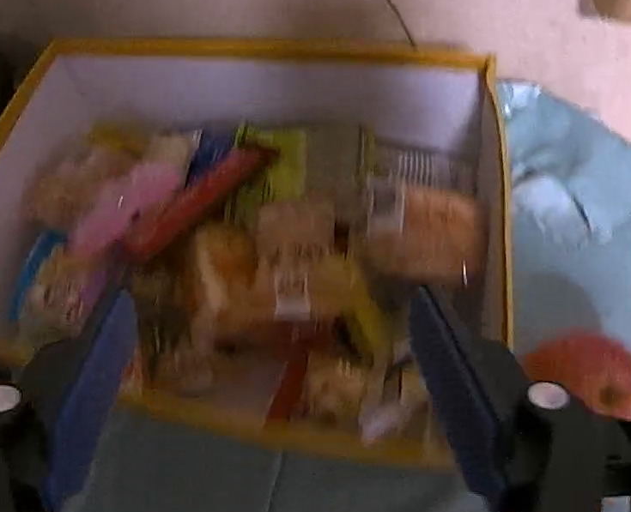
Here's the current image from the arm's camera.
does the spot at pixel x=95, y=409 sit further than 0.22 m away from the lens No
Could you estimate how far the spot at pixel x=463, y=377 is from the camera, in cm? 9.1 cm
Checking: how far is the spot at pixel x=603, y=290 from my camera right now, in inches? 13.4 in
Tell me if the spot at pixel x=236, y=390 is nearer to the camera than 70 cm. Yes
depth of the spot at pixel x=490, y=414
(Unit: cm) 8.1 cm
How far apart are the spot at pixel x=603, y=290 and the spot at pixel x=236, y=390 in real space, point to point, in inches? 10.2 in
